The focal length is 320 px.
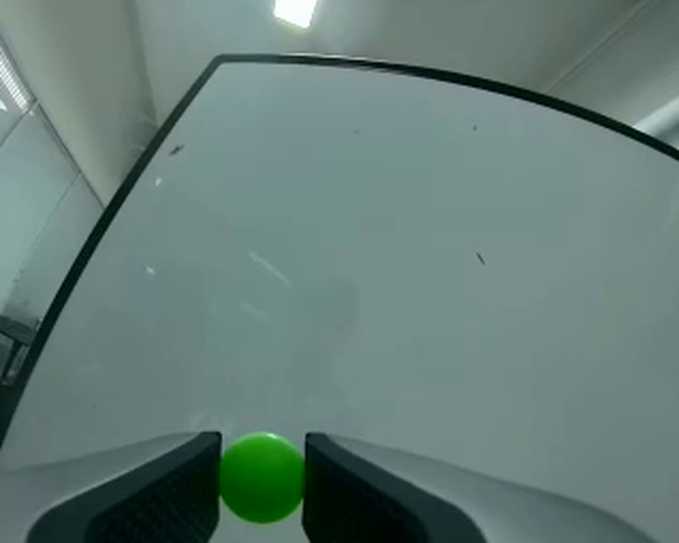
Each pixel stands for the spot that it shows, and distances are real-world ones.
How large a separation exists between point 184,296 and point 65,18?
2.904 m

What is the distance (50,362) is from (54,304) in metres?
0.071

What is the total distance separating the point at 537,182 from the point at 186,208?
0.389 m

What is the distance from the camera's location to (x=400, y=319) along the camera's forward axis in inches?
11.02

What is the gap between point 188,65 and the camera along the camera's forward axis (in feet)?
7.818

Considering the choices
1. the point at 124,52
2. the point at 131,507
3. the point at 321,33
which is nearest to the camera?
the point at 131,507

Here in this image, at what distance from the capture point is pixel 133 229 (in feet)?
1.058

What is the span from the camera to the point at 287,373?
0.262 meters

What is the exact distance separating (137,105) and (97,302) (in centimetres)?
383.9

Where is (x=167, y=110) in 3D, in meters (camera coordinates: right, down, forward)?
(-1.788, -1.792, 2.947)

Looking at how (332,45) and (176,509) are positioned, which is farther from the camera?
(332,45)

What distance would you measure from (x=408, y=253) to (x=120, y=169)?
4130mm

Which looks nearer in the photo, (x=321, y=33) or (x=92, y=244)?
(x=92, y=244)

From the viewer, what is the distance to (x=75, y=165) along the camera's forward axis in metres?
2.387

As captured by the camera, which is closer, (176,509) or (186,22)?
(176,509)

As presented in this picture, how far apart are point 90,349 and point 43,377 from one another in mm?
75

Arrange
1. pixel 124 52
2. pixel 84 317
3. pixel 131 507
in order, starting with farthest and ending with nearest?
pixel 124 52, pixel 84 317, pixel 131 507

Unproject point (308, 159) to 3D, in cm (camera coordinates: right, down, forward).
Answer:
(-3.2, -12.7, 35.3)

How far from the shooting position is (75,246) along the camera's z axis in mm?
2871

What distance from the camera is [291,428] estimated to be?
244 millimetres

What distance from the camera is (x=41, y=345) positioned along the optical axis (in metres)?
0.263

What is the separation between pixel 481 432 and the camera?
0.243 m

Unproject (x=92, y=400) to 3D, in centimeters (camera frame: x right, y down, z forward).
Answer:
(-23.7, 13.1, 24.4)
